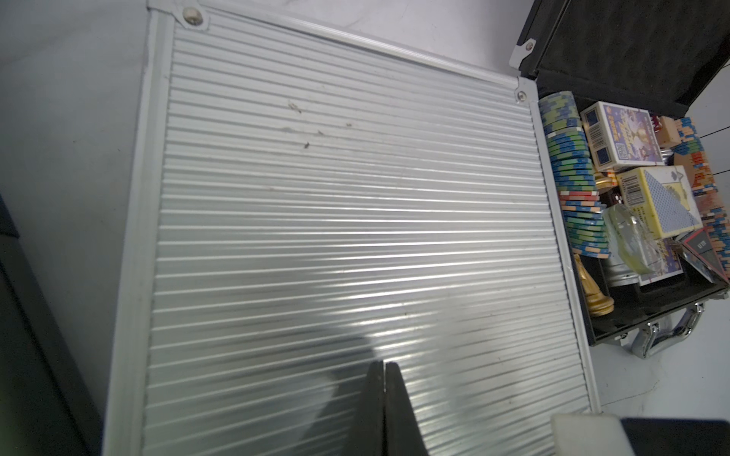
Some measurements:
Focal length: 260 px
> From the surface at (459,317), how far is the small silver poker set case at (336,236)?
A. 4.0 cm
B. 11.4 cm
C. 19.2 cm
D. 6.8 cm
D
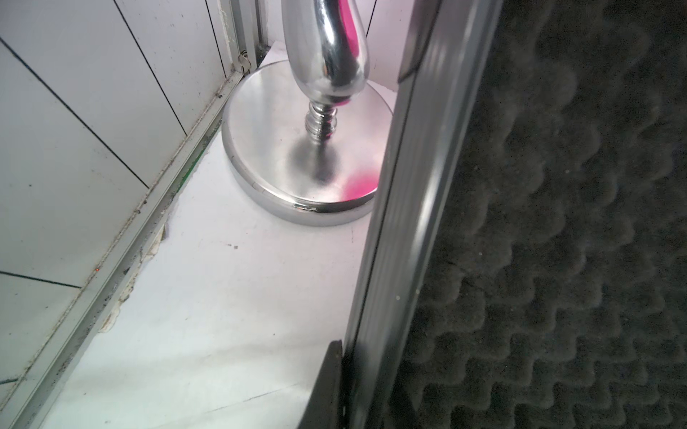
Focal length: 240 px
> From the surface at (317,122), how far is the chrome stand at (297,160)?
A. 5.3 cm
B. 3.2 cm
B
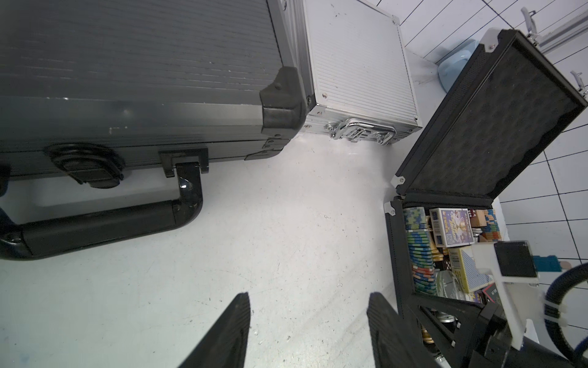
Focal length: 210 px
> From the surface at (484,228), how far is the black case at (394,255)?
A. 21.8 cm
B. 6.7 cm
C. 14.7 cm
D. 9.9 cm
A
